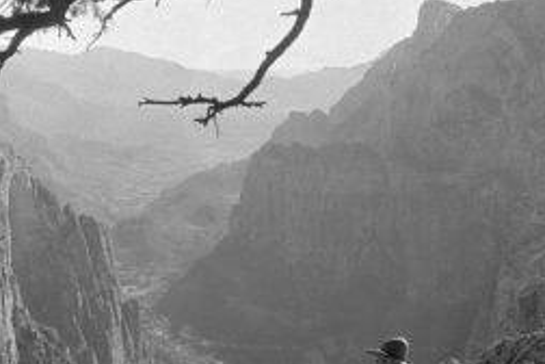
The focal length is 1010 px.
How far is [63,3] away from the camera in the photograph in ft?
15.5

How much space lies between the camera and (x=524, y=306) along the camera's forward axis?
67.7m

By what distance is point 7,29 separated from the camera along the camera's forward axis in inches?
185

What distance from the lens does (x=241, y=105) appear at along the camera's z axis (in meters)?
5.29
